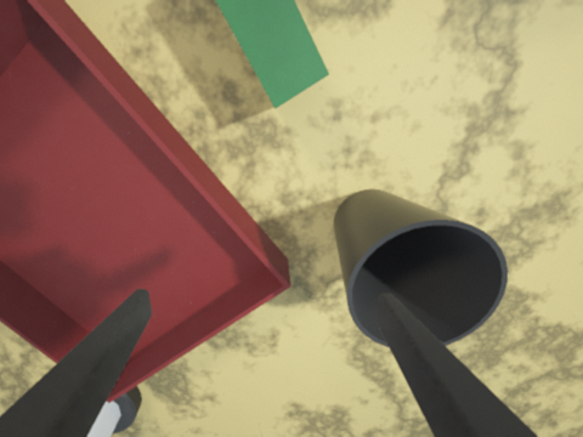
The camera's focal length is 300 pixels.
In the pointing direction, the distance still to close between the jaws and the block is 4 in.
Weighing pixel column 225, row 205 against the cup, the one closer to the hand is pixel column 225, row 205.
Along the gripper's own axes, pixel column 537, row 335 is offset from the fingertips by 11 in right, 6 in down and 6 in forward.
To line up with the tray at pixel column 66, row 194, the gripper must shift left.
